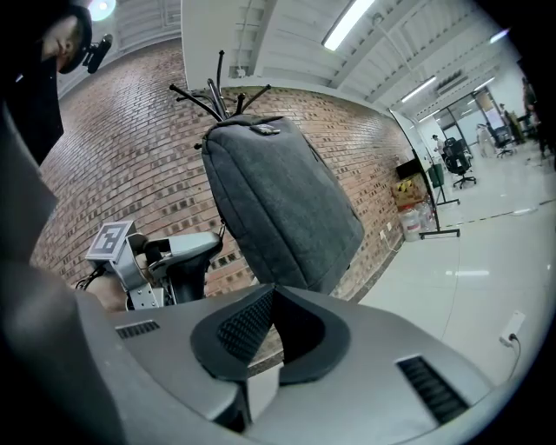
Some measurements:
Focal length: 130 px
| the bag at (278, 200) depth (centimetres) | 19.0 |
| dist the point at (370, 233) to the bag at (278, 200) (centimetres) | 144.7 |
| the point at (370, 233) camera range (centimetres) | 122.7 |
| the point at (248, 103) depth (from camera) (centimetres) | 37.6 |
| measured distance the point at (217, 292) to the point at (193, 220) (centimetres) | 46.4 |
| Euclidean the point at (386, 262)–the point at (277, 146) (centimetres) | 179.0 |
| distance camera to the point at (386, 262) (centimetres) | 126.6 |
